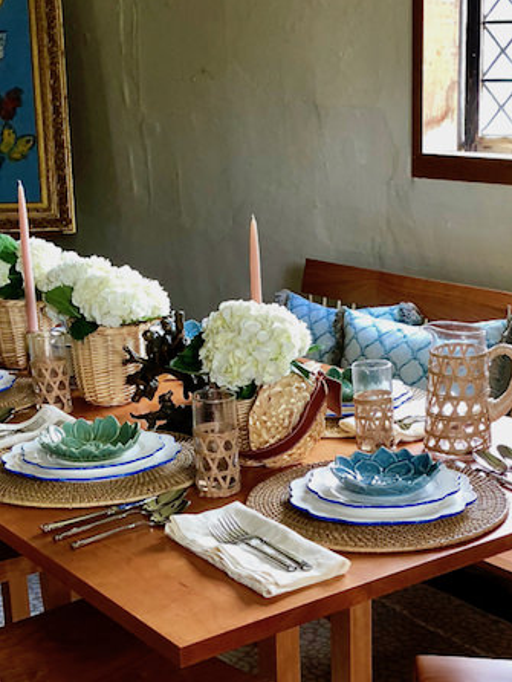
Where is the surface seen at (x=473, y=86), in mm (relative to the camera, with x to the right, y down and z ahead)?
(669, -779, 3562)

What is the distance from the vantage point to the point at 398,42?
3502 millimetres

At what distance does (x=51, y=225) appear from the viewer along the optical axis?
16.0 ft

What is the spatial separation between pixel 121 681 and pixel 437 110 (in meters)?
2.18

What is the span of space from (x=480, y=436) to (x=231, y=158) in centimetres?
237

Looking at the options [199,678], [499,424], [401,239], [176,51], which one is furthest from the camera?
[176,51]

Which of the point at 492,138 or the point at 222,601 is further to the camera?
the point at 492,138

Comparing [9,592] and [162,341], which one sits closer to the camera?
[162,341]

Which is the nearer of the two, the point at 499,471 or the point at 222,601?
the point at 222,601

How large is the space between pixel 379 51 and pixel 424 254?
63 cm

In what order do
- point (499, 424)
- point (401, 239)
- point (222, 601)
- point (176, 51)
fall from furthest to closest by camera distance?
point (176, 51) → point (401, 239) → point (499, 424) → point (222, 601)

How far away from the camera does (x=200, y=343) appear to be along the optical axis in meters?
2.08

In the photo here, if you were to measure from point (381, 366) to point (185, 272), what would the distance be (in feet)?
8.37

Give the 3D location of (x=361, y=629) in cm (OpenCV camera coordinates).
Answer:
(18, 49, 192)

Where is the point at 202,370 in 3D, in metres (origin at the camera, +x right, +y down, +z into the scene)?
(-0.09, 0.05, 2.08)

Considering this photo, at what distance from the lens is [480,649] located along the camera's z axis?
2.96 meters

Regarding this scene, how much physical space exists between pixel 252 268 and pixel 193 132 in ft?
8.01

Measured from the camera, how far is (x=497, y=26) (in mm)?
3530

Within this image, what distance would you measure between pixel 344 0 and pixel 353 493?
2.23m

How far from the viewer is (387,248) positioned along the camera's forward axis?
3.66 metres

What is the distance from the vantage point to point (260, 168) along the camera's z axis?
4142 millimetres

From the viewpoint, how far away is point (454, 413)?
2096mm

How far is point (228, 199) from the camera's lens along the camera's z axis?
433cm
